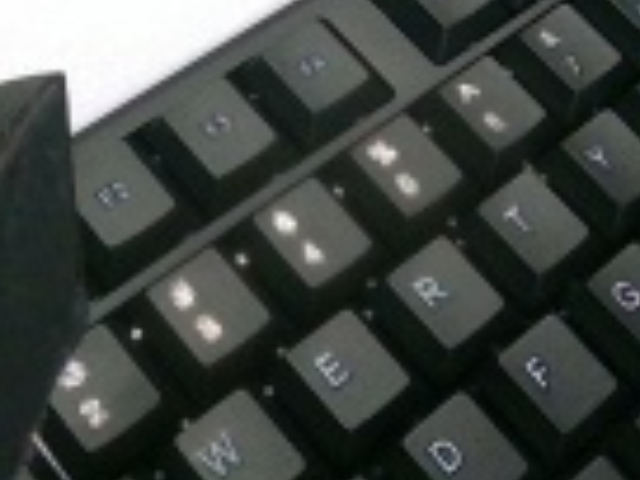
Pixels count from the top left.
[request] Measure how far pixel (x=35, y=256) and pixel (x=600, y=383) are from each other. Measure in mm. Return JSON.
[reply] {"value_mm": 84}
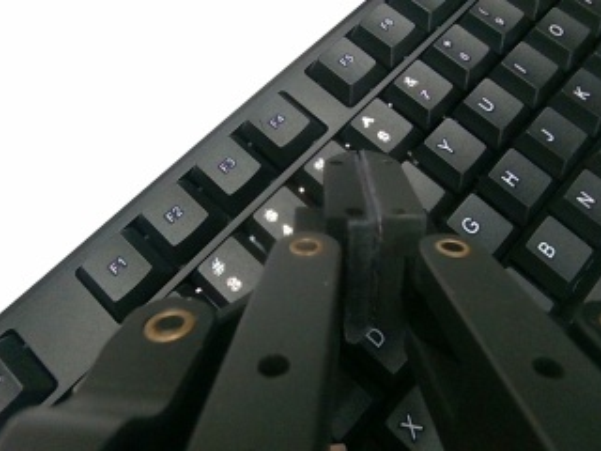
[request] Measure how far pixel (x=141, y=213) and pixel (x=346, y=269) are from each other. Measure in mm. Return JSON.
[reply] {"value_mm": 59}
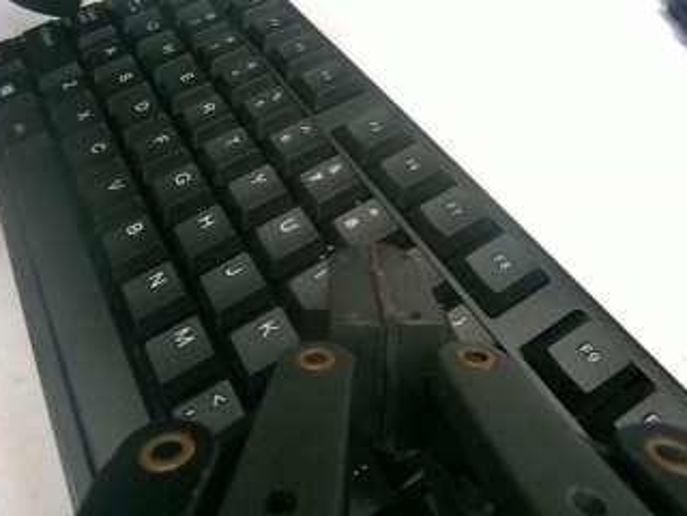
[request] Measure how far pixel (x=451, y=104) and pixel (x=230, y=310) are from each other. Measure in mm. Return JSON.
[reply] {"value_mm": 118}
